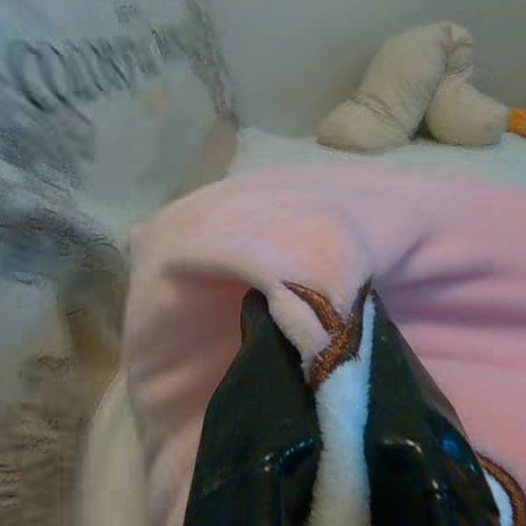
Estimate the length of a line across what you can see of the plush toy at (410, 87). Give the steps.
True size ≈ 24.3 cm
Opposite edges: (409, 30), (412, 136)
Size in pixels = √((412 - 409)² + (136 - 30)²) = 106 px
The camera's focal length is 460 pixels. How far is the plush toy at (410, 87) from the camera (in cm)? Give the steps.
Depth = focal length × true size / size in pixels = 460 × 24.3 / 106 = 105.5 cm
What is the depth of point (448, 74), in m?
1.08
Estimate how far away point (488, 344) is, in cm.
11.8
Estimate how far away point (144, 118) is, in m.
0.64
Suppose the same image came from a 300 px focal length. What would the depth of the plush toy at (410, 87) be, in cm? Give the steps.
Depth = focal length × true size / size in pixels = 300 × 24.3 / 106 = 68.8 cm
